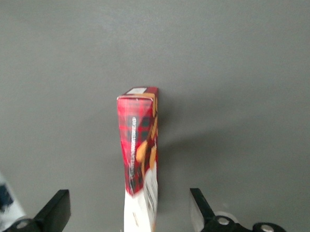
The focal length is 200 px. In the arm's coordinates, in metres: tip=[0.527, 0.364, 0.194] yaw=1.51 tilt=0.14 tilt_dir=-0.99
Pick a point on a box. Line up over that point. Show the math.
Box: pixel (141, 153)
Spot straight below the gripper: (140, 151)
Offset right in the picture ≈ 0.000 m
Offset up in the picture ≈ -0.005 m
Picture right, in the arm's axes = (cos(yaw), sin(yaw)) = (cos(1.51), sin(1.51)) = (0.061, 0.998)
Picture up, in the arm's axes = (-sin(yaw), cos(yaw)) = (-0.998, 0.061)
Move = offset right * picture right + offset up * picture up = 0.000 * (0.061, 0.998) + (-0.005) * (-0.998, 0.061) = (0.005, 0.000) m
Target = tip + move = (0.527, 0.364) + (0.005, 0.000) = (0.532, 0.364) m
Distance to move = sqrt(0.005^2 + 0.000^2) = 0.005 m
Lined up already (within 0.02 m)? 0.005 < 0.02, so yes
